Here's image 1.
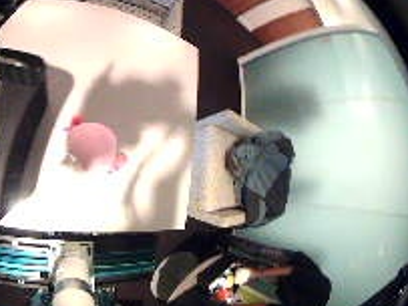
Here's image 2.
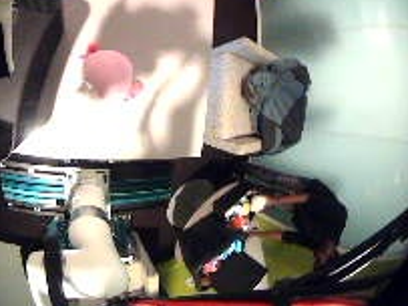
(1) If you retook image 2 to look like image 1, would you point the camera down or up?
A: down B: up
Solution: B
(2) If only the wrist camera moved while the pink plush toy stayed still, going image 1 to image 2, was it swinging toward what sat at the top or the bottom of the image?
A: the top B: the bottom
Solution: B
